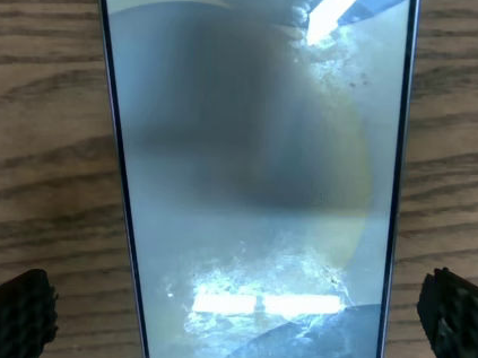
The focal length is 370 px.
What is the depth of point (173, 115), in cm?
10.0
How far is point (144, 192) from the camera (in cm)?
10.7
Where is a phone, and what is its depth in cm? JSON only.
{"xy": [260, 44], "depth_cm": 9.5}
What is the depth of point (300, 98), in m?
0.099
